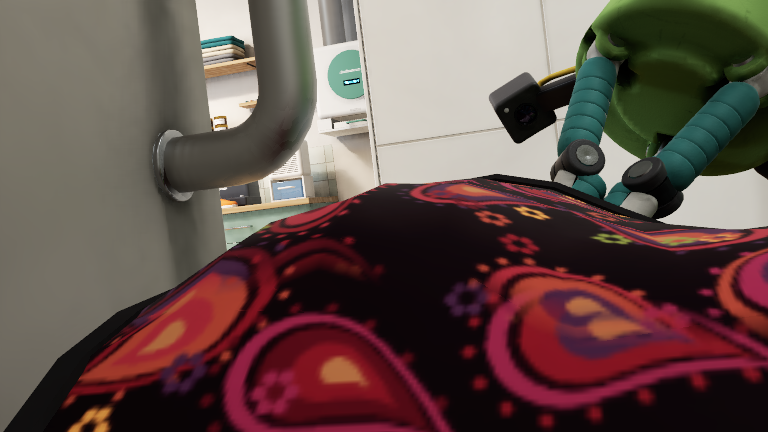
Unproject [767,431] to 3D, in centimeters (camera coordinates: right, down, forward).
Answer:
(4.1, 2.3, 7.3)

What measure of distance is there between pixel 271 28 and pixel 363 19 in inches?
38.96

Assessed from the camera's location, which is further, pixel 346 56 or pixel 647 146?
pixel 346 56

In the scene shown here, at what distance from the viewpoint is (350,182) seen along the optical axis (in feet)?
12.883

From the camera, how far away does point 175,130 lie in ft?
0.920

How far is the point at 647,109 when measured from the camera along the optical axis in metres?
0.261

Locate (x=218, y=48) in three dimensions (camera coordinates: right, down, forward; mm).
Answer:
(-933, -945, 3861)

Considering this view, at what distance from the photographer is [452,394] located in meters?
0.088

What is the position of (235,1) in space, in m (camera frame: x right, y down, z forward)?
(-0.877, -1.267, 4.043)

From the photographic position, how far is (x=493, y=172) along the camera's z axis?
116.5 cm

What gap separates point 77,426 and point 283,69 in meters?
0.182

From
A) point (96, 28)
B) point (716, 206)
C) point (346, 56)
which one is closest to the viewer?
point (96, 28)

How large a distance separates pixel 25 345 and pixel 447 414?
0.154 meters

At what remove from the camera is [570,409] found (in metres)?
0.082

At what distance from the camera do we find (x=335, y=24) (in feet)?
12.157

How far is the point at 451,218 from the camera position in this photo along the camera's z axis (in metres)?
0.128

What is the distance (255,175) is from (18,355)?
107 mm

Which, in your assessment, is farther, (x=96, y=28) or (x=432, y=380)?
(x=96, y=28)

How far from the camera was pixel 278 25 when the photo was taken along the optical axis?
0.256 meters

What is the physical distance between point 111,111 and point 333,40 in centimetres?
358.2

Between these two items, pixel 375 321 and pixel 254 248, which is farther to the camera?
pixel 254 248

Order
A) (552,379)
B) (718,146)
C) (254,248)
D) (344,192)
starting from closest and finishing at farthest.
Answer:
(552,379) < (254,248) < (718,146) < (344,192)

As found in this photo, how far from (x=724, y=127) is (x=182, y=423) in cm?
19.4
